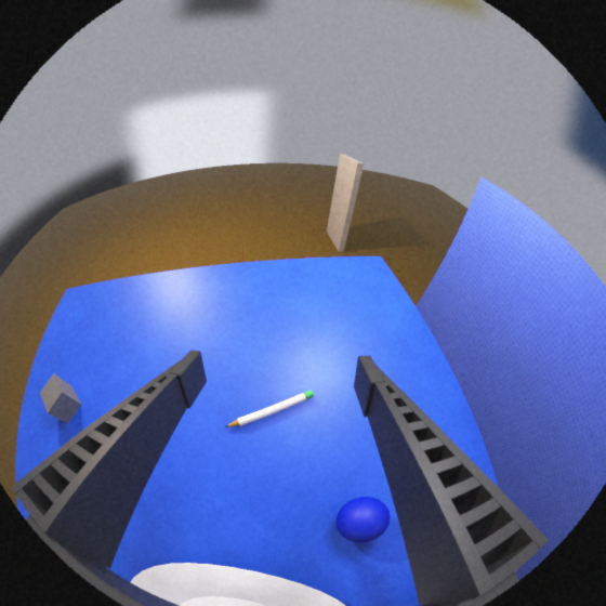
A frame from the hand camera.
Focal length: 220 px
What's the difference between how far the pen seen at <272, 409> is and how far the ball seen at <363, 519> is from the camera?
=> The gap is 8.7 cm.
What's the distance between the point at <242, 415> and the pen seen at <272, 409>?
=> Close to 2.9 cm.
Looking at this photo, what's the depth of the point at <234, 505>?
=> 12.2 cm.
I'd like the distance from the camera to the point at <139, 327>.
=> 22.9 cm from the camera.
